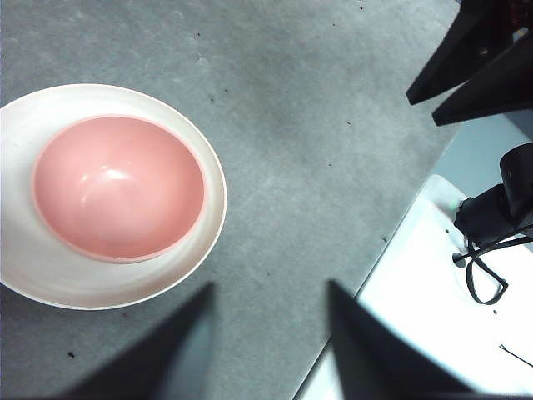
Keeping the gripper fixed, to line up with it the white plate @ (42, 268) would have to be pushed in this view to the right.
The way the bowl @ (119, 193) must go, vertically in the frame, to land at the white plate @ (42, 268) is down.
Looking at the gripper, you'd find the bowl @ (119, 193) off to the left in this shot.
